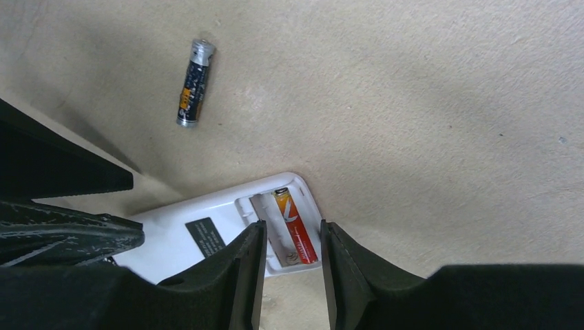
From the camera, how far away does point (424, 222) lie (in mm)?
147

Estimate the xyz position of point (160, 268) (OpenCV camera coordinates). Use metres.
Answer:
(-0.085, 0.062, 0.184)

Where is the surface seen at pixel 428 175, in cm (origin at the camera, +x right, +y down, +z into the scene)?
(6.0, 0.3, 13.7)

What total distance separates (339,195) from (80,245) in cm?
11.9

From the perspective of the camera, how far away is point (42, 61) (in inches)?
6.52

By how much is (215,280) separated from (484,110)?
119mm

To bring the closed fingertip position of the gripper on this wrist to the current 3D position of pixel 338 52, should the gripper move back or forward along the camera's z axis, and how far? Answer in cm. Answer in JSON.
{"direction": "back", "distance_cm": 2.2}

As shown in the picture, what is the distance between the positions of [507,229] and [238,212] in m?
0.129

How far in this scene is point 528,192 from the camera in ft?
0.425

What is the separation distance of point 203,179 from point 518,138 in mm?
154

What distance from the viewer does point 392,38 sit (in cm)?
11.9

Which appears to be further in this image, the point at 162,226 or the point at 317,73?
the point at 162,226

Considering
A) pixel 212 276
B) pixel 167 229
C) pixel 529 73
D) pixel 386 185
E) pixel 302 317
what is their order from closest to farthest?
pixel 212 276 < pixel 529 73 < pixel 386 185 < pixel 167 229 < pixel 302 317

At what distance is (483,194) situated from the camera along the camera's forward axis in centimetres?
13.5

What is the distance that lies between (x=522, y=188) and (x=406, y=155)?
2.02 inches

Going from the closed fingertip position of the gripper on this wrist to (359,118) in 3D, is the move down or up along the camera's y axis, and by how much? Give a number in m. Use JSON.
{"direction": "up", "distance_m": 0.049}

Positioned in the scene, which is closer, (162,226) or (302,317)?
(162,226)

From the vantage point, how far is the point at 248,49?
0.135 meters

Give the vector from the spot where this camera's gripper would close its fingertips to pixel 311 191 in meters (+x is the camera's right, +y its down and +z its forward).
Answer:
(0.009, -0.015, 0.008)

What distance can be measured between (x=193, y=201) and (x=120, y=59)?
0.083 meters

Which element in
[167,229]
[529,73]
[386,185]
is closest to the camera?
[529,73]

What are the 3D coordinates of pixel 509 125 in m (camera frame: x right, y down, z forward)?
(0.087, -0.018, 0.121)

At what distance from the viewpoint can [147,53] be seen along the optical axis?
14.8 centimetres

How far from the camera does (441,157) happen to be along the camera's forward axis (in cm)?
13.3

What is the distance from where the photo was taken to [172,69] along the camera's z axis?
0.148m

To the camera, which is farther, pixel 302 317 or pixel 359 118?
pixel 302 317

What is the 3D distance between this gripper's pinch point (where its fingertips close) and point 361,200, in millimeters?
36
